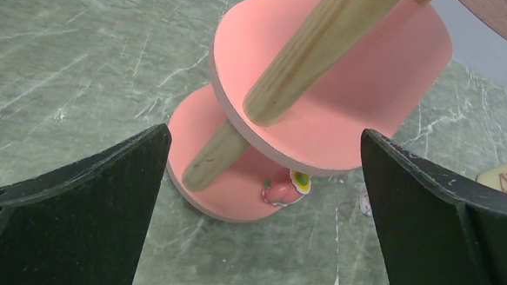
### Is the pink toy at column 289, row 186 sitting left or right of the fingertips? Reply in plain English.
The side of the gripper that the pink toy at column 289, row 186 is on is the right.

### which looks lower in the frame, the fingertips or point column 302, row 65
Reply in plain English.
In the frame, the fingertips appear lower than point column 302, row 65.

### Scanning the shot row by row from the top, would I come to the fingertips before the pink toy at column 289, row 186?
Yes.

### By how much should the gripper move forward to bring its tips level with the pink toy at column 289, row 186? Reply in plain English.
The fingertips would come level with the pink toy at column 289, row 186 after a forward move of 7.1 centimeters.

